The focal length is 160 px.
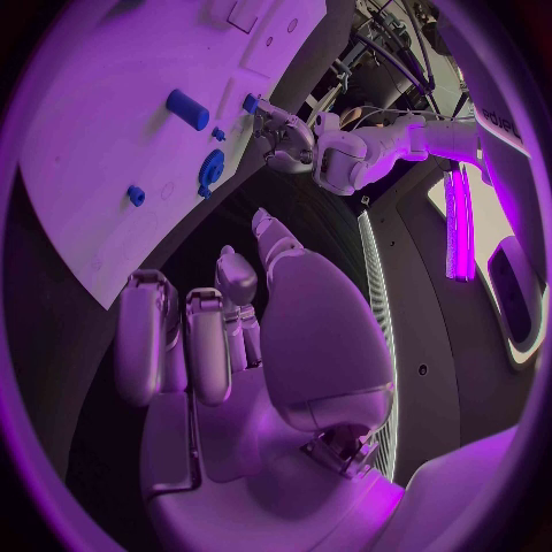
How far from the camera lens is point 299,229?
1.203 meters

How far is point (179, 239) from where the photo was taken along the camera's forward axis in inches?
12.81

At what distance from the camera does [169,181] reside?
165mm

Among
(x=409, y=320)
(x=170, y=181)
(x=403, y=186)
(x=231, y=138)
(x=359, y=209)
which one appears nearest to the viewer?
(x=170, y=181)

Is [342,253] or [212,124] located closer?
[212,124]

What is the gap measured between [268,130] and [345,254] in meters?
1.603

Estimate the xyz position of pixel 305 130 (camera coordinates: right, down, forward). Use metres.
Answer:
(0.059, -0.208, 0.227)

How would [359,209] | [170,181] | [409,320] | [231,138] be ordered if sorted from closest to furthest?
[170,181], [231,138], [409,320], [359,209]

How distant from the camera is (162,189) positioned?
6.30 inches

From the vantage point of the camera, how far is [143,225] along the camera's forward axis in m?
0.160

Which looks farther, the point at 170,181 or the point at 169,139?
the point at 170,181

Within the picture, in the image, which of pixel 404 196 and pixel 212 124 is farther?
pixel 404 196

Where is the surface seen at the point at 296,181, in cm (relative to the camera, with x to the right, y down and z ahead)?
(25.9, -83.1, 156.2)

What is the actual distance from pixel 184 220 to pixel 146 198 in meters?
0.164

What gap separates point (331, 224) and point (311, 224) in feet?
1.620

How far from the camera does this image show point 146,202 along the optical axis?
5.65 inches

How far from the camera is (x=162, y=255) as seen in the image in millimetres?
279

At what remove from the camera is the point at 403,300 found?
4.182ft

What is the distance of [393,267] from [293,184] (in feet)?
4.707

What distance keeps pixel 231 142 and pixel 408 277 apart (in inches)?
75.84

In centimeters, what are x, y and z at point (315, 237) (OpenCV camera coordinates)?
(38.1, -27.3, 131.7)

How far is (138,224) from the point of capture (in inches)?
5.84

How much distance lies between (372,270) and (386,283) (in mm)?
313
